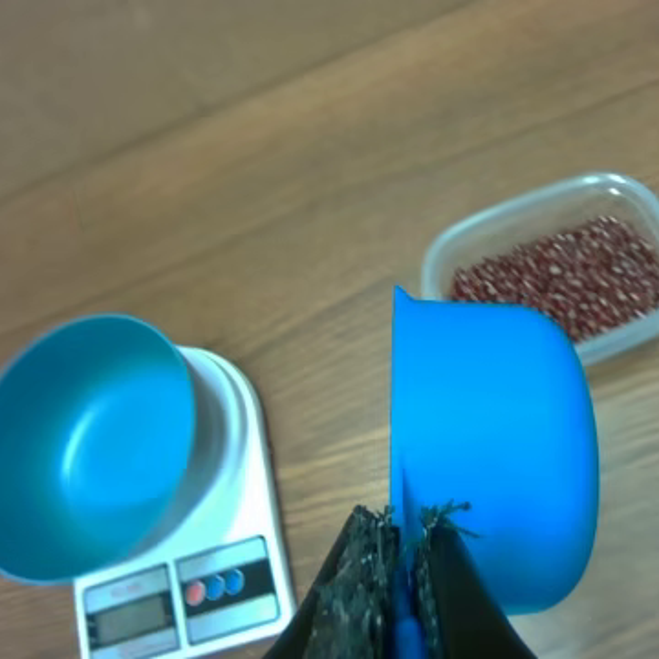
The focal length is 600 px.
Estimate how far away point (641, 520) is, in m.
0.373
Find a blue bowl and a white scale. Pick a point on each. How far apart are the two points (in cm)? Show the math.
Blue bowl: pixel (77, 449), depth ≈ 43.4 cm
White scale: pixel (194, 597), depth ≈ 39.9 cm
Offset in the image plane ≈ 13.6 cm
Depth offset = 43.4 - 39.9 = 3.5 cm
Distance = sqrt(offset in the image plane^2 + depth offset^2) = sqrt(13.6^2 + 3.5^2) = 14.0 cm
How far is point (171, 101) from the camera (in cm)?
58.0
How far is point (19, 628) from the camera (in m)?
0.438
